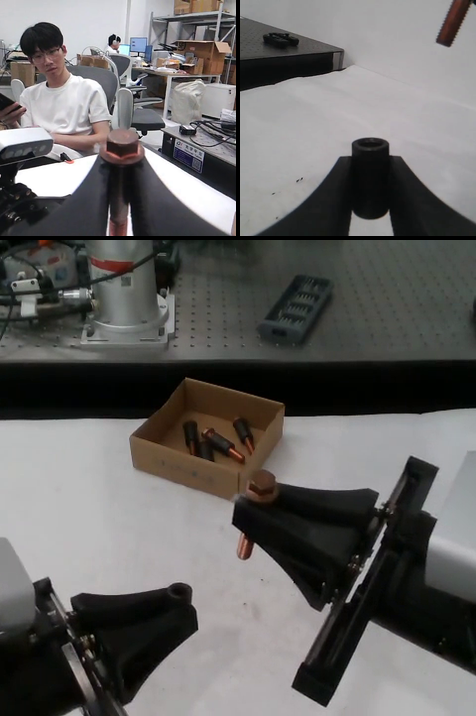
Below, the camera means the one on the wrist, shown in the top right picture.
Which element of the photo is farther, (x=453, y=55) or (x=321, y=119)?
(x=453, y=55)

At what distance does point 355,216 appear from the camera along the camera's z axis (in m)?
0.294

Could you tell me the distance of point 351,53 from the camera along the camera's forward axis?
903mm

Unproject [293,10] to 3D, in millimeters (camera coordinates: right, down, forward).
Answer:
(-262, -436, 985)

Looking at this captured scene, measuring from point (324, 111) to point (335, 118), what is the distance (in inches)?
1.40

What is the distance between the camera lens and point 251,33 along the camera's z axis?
85.2 cm

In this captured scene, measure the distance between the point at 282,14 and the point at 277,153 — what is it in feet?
2.746

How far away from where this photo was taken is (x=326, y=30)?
929 mm

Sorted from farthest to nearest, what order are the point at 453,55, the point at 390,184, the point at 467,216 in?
the point at 453,55 > the point at 467,216 > the point at 390,184

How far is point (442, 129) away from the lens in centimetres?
55.3

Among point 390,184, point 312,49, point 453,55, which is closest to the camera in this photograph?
point 390,184

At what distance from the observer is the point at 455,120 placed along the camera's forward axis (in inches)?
24.04

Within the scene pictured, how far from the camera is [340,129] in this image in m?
0.472

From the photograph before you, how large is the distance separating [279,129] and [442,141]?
32.0cm

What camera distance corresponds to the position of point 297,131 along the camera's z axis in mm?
442

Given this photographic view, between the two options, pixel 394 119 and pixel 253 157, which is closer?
pixel 253 157

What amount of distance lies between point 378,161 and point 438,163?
352mm

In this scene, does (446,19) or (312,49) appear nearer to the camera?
(446,19)

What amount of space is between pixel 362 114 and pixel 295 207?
0.294m

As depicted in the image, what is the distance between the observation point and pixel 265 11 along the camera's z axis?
1.072m

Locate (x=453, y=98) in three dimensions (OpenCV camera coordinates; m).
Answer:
(0.298, -0.059, 0.751)

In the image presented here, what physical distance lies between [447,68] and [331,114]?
1.358 feet

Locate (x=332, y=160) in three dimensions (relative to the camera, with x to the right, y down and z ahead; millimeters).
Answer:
(-40, 66, 382)
